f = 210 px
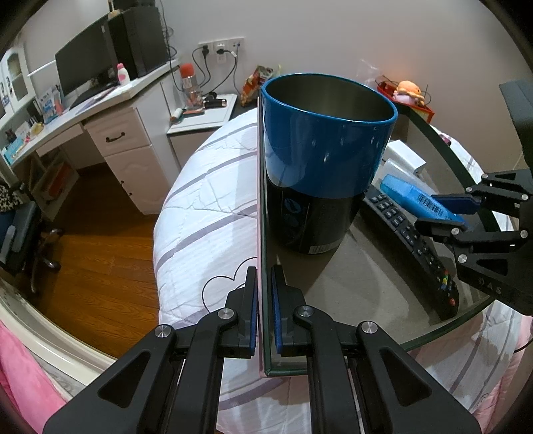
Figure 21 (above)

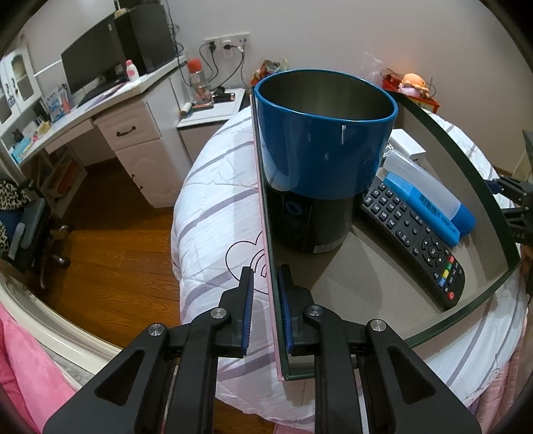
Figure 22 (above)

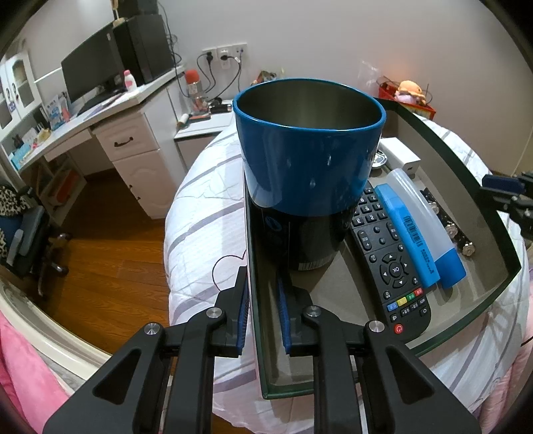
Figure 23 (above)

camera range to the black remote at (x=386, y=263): 5.0 inches
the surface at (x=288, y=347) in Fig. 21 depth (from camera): 2.5 inches
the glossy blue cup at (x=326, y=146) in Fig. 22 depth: 2.8 inches
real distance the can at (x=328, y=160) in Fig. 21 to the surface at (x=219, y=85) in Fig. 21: 46.8 inches
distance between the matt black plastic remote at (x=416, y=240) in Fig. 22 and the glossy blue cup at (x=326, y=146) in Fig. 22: 5.0 inches
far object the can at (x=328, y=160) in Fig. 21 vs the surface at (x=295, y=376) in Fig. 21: The surface at (x=295, y=376) in Fig. 21
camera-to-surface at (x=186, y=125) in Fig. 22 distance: 33.3 inches
